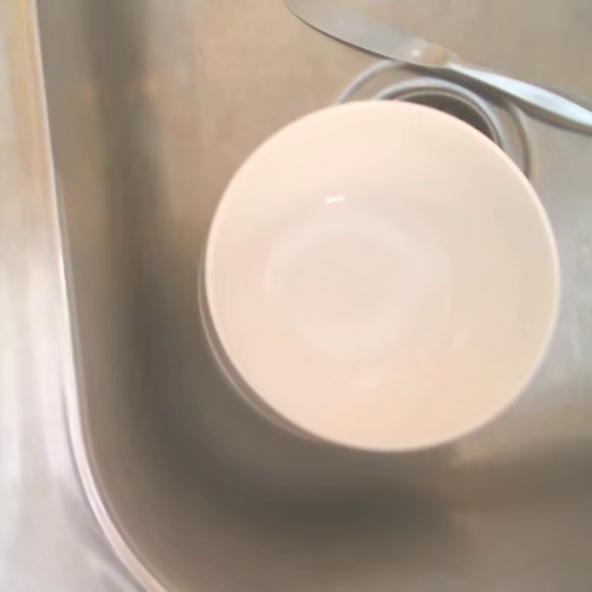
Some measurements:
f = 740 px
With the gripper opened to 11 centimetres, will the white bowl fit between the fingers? nope
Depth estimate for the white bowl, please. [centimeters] 34.0 centimetres
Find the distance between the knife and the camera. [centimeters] 43.5 centimetres
